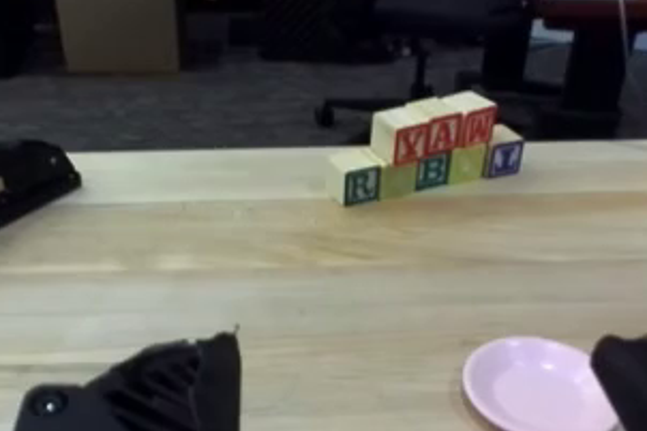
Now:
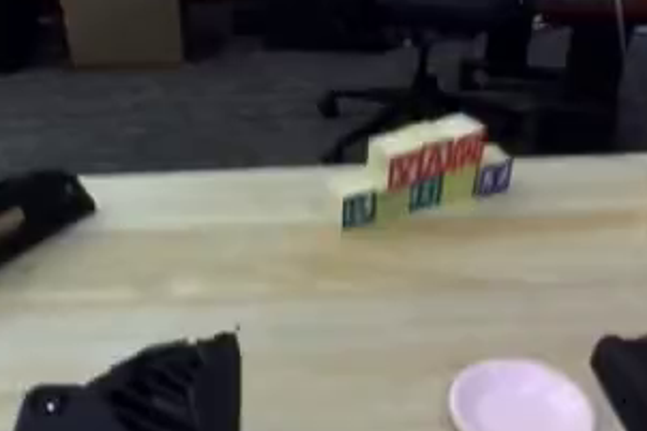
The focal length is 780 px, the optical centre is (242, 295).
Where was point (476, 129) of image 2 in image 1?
[486, 106]
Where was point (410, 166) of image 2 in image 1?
[417, 140]
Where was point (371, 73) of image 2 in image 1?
[368, 86]
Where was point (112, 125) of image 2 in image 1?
[106, 131]
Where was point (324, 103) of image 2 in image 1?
[320, 113]
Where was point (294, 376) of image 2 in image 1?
[292, 352]
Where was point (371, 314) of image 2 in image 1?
[376, 290]
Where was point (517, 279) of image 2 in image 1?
[531, 258]
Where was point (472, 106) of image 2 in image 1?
hidden
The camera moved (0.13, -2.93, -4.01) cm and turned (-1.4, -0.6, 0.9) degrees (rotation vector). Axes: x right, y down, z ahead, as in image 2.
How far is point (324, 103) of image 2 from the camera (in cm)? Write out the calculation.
In image 1: (320, 113)
Lens distortion: small
Without the rotation = (320, 113) rotated by (1.4, 0.6, -0.9) degrees = (326, 91)
Parallax in y = 91 − 103 = -12 px
Pixels from centre = 91 − 295 = -204 px
Depth = (focal length × move down − pixels from centre × move ahead) ÷ parallax = (780 × (-2.93) − (-204) × (-4.01)) ÷ (-12) = (-2285.4 − 818.04) ÷ (-12) = -3103.44 ÷ (-12) = 258.6 cm
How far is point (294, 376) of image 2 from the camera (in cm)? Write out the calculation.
In image 1: (292, 352)
Lens distortion: small
Without the rotation = (292, 352) rotated by (1.4, 0.6, -0.9) degrees = (301, 332)
Parallax in y = 332 − 376 = -44 px
Pixels from centre = 332 − 295 = 37 px
Depth = (focal length × move down − pixels from centre × move ahead) ÷ parallax = (780 × (-2.93) − 37 × (-4.01)) ÷ (-44) = (-2285.4 − (-148.37)) ÷ (-44) = -2137.03 ÷ (-44) = 48.6 cm
